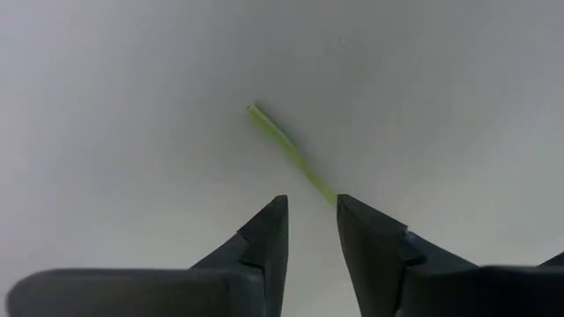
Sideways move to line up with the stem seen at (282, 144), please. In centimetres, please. 1.1 centimetres left
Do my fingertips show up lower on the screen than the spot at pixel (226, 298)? no
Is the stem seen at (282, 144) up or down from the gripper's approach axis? up
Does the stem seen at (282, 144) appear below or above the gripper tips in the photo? above
